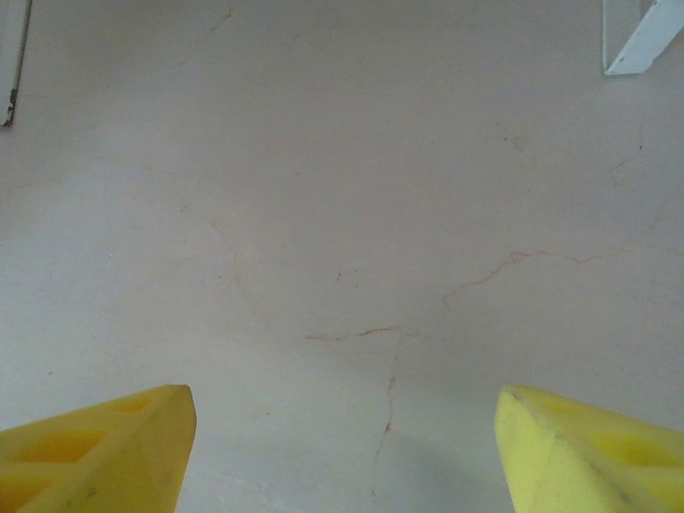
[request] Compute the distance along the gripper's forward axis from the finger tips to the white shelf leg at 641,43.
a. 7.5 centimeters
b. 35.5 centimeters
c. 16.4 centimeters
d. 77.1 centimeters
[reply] a. 7.5 centimeters
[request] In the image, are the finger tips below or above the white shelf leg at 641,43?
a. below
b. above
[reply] a. below
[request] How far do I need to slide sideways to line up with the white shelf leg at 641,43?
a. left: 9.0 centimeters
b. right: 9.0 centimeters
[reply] b. right: 9.0 centimeters
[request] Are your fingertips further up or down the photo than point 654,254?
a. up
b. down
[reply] b. down
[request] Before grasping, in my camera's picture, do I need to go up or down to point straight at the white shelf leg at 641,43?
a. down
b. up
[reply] b. up
